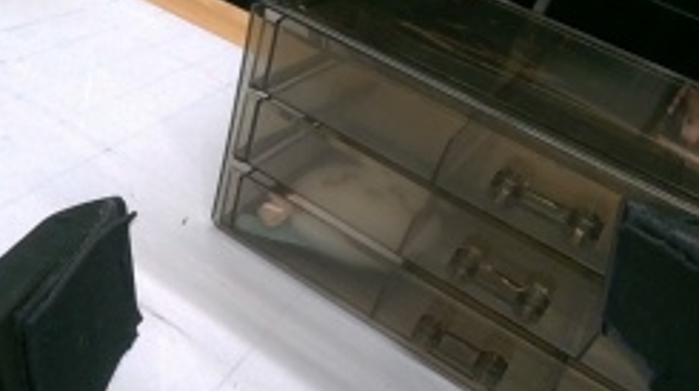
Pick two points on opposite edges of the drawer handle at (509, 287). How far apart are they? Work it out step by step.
Real size ≈ 3.5 cm
Opposite edges: (454, 253), (546, 310)
Size in the image = √((546 − 454)² + (310 − 253)²) = 108 px
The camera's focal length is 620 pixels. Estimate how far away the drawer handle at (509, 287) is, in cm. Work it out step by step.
Depth = focal length × real size ÷ size in the image = 620 × 3.5 ÷ 108 = 20.1 cm
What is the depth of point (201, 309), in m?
0.236
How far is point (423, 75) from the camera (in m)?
0.199
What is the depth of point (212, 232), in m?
0.271
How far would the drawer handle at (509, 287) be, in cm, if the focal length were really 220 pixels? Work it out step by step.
Depth = focal length × real size ÷ size in the image = 220 × 3.5 ÷ 108 = 7.1 cm
